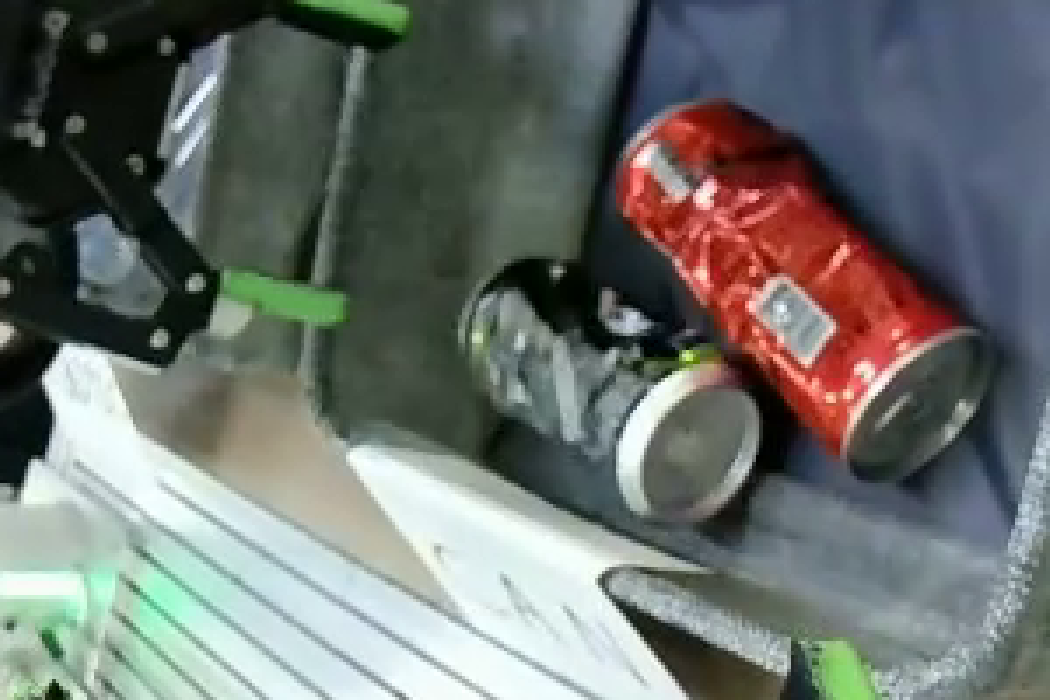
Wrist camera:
depth order the red can seen at (876, 369) vs the dark can seen at (621, 386) - farther: the dark can
the dark can seen at (621, 386) physical width: 0.048 meters
the dark can seen at (621, 386) to the red can seen at (876, 369) dist: 0.093 meters
true width of the red can seen at (876, 369): 0.047 meters
